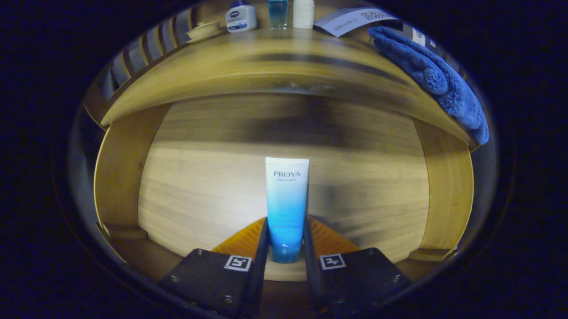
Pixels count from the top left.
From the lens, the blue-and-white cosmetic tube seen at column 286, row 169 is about 11.2 cm away.
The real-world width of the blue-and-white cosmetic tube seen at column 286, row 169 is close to 3.3 cm.
